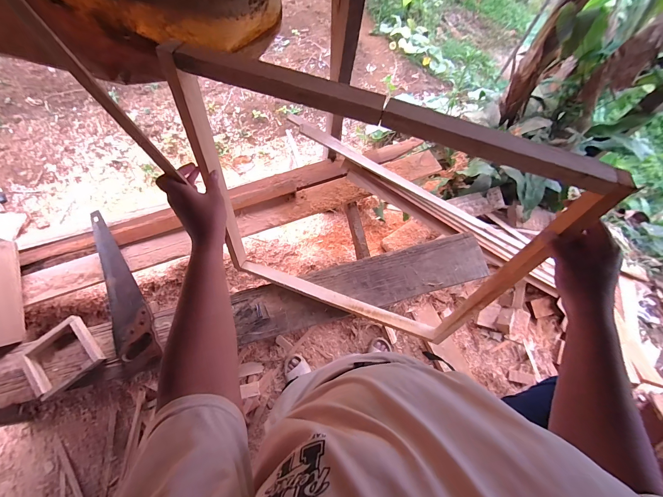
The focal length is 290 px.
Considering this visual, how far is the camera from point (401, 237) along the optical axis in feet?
4.670

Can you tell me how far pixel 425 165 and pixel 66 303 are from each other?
4.604 ft

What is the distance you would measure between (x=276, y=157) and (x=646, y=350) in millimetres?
2608

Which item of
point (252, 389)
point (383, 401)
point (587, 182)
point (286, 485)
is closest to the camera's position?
point (286, 485)

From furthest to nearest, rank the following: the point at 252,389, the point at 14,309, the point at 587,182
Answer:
the point at 252,389
the point at 14,309
the point at 587,182

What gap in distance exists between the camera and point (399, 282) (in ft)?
2.889

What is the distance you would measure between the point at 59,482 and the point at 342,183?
5.588 ft

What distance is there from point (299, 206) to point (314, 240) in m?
0.495

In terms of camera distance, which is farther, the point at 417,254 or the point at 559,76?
the point at 559,76

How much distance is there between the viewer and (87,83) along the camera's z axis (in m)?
0.366

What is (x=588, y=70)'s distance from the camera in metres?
1.284

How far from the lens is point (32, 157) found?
2006 mm

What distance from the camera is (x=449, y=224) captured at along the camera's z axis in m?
1.102

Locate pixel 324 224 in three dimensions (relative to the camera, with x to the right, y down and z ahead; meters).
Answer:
(-0.037, -0.121, 1.456)

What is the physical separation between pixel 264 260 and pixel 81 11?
3.083ft

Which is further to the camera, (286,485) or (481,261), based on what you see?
(481,261)

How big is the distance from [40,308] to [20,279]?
0.293 meters

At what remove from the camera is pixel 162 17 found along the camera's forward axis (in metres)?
0.628

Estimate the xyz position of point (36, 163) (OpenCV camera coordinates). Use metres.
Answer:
(-2.069, -0.598, 2.013)

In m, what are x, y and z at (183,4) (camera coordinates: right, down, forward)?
(-0.306, -0.503, 0.593)

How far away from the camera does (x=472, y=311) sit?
0.642 meters

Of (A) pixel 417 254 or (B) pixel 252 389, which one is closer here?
(A) pixel 417 254

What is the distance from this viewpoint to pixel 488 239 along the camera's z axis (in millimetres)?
1181
